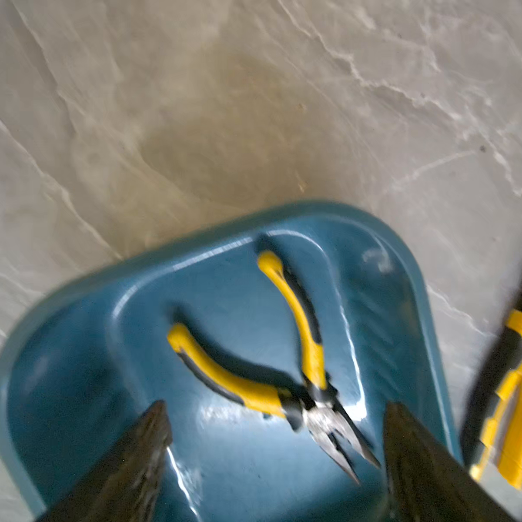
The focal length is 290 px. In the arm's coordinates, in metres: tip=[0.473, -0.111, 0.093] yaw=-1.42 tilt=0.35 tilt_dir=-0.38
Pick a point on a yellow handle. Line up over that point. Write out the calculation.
Yellow handle: at (271, 267)
Where the gripper would land: (247, 320)
Error right in the image ≈ 0.012 m
Error up in the image ≈ 0.033 m
Image right, in the arm's axes = (cos(yaw), sin(yaw)) = (cos(-1.42), sin(-1.42)) = (0.150, -0.989)
Image up, in the arm's axes = (-sin(yaw), cos(yaw)) = (0.989, 0.150)
Move = error right × image right + error up × image up = 0.012 × (0.150, -0.989) + 0.033 × (0.989, 0.150) = (0.034, -0.007) m
Goal = tip + move = (0.473, -0.111) + (0.034, -0.007) = (0.507, -0.118) m
Length of the move = √(0.034² + (-0.007)²) = 0.035 m
Lined up to begin with (within 0.02 m)? 0.035 ≥ 0.02, so no
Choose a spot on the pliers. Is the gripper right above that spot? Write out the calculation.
Pliers: at (315, 410)
Where the gripper would land: (247, 320)
Error right in the image ≈ 0.041 m
Error up in the image ≈ -0.057 m
Image right, in the arm's axes = (cos(yaw), sin(yaw)) = (cos(-1.42), sin(-1.42)) = (0.150, -0.989)
Image up, in the arm's axes = (-sin(yaw), cos(yaw)) = (0.989, 0.150)
Move = error right × image right + error up × image up = 0.041 × (0.150, -0.989) + (-0.057) × (0.989, 0.150) = (-0.050, -0.049) m
Goal = tip + move = (0.473, -0.111) + (-0.050, -0.049) = (0.423, -0.160) m
Length of the move = √((-0.050)² + (-0.049)²) = 0.070 m
Lined up (within 0.02 m)? 0.070 ≥ 0.02, so no
